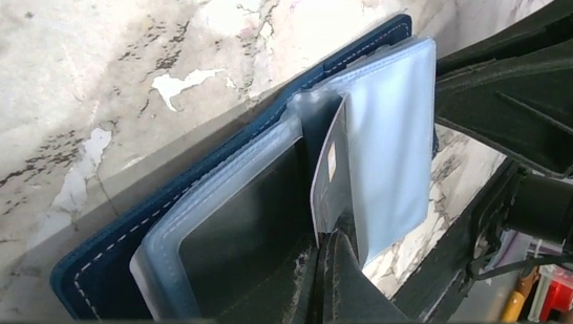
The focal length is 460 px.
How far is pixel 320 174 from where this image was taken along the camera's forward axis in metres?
0.143

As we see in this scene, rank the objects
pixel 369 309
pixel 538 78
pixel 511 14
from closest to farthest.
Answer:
pixel 369 309 → pixel 538 78 → pixel 511 14

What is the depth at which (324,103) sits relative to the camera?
14.8cm

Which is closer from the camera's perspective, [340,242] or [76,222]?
[76,222]

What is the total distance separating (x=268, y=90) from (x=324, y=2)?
3.6cm

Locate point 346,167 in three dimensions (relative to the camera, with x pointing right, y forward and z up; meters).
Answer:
(0.023, 0.167, -0.002)

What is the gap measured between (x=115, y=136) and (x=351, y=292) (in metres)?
0.062

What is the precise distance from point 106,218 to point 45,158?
20 millimetres

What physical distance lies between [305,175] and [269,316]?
7.6 cm

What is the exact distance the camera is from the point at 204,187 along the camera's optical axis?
0.120 metres

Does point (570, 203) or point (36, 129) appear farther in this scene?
point (570, 203)

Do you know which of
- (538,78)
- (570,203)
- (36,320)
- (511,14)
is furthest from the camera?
(570,203)

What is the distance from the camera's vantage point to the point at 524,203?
41.1cm

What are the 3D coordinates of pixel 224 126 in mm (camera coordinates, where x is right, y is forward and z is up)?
(-17, 130, 10)

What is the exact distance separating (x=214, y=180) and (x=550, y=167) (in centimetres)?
15.8

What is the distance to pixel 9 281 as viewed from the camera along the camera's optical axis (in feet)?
0.321

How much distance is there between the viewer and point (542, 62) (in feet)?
0.557

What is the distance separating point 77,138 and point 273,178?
5.6 centimetres

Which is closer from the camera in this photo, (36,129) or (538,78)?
(36,129)

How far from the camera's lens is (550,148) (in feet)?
0.644

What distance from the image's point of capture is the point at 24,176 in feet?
0.310

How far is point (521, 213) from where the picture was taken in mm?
413

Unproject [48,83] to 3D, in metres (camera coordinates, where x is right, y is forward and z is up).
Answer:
(-0.044, 0.093, 0.015)
